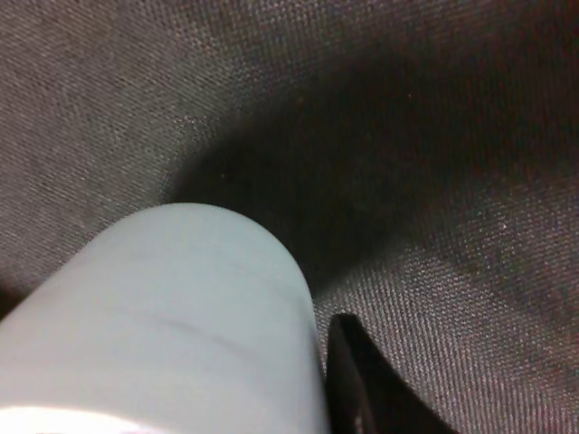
Find out if pixel (157, 157) is farther than 0.096 m from the camera
Yes.
I need the actual distance from pixel (517, 240) to pixel (521, 116), not the on-screen one. Use meters.
0.041 m.
Camera-to-pixel (468, 292) range? Use meters.
0.188 m.
How far away from the viewer does pixel (521, 116) sit? Use meters.
0.168 m.
Pixel (157, 157) from pixel (468, 292), distance? Use meters.
0.113 m.
